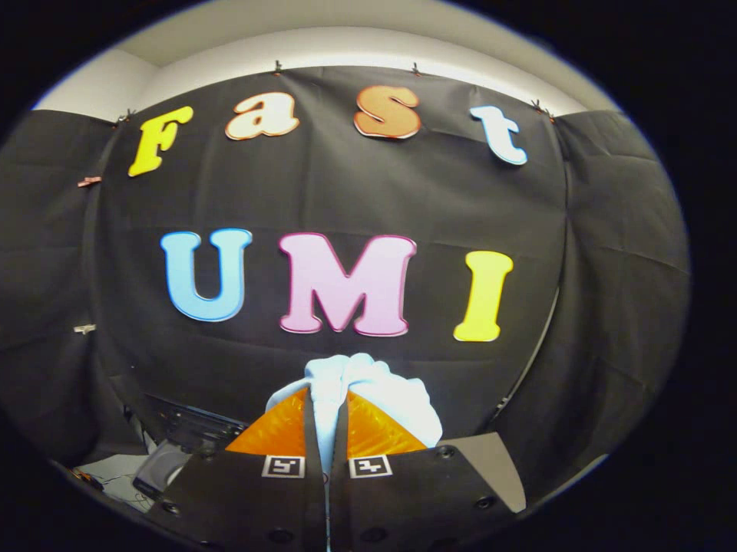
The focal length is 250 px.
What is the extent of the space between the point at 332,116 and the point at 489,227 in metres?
0.583

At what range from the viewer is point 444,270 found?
25.99 inches

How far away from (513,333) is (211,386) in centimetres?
102.0

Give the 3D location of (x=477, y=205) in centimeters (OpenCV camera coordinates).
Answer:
(31.6, -22.9, 64.9)

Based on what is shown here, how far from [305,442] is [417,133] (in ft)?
2.613

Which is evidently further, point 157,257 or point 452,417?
point 452,417

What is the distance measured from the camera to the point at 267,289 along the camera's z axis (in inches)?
25.06

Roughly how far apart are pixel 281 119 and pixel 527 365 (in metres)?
1.227

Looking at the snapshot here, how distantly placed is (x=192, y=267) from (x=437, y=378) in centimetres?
83.7

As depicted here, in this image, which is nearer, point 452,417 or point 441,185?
point 441,185

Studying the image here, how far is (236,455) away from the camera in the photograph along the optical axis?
54mm

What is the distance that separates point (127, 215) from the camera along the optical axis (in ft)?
1.877

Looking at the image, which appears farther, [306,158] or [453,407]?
[453,407]

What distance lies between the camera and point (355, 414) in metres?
0.102

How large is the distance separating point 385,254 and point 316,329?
29.4 cm

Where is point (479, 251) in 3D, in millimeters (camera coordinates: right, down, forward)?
(315, -80, 661)

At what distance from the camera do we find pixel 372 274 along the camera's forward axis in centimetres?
65.1

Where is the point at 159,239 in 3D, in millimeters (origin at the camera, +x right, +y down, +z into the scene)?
(-663, -148, 596)

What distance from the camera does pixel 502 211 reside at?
2.145 ft

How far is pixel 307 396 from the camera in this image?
0.376ft

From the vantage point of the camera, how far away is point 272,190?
613 mm
